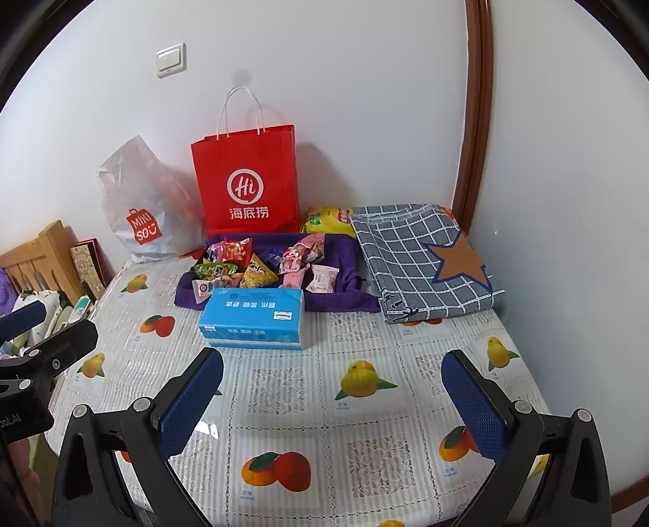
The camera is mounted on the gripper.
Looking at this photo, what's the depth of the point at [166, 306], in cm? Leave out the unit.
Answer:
44.7
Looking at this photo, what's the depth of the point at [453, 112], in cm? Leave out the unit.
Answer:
54.7
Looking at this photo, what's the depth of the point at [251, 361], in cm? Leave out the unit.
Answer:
35.8
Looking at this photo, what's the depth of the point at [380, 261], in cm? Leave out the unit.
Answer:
47.4
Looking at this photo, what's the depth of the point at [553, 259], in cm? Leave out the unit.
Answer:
35.7
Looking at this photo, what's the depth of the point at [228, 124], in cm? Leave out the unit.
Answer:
55.2
